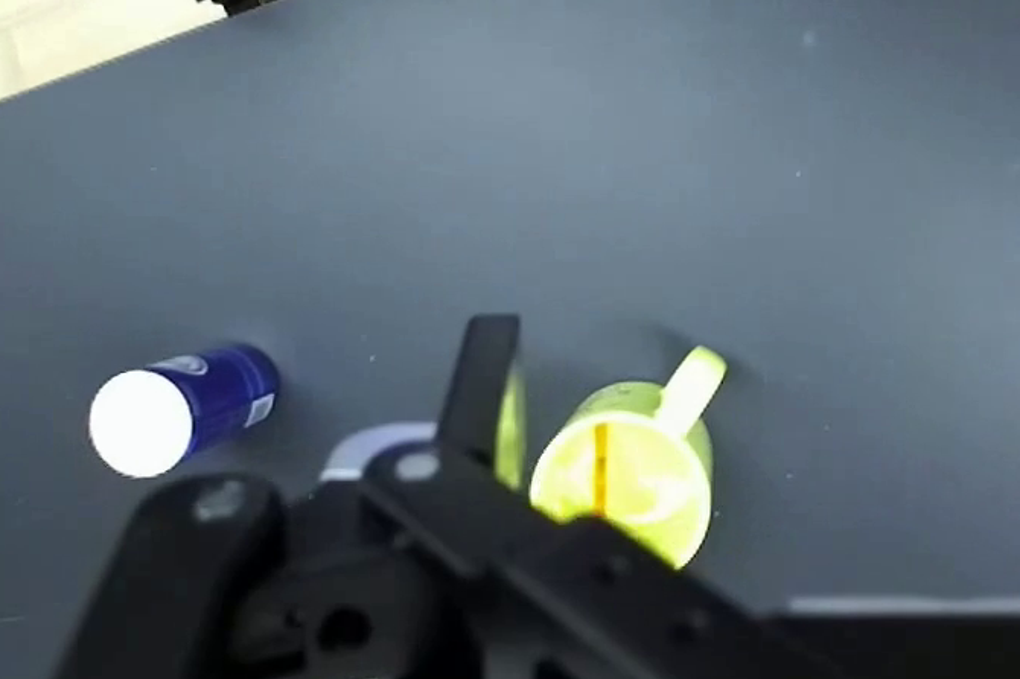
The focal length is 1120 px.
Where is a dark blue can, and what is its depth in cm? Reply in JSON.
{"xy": [191, 398], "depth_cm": 55.4}
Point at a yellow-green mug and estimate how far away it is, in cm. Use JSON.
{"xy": [623, 471], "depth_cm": 55.5}
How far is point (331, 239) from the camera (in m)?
0.643
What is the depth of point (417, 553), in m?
0.106
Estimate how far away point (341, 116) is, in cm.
63.9
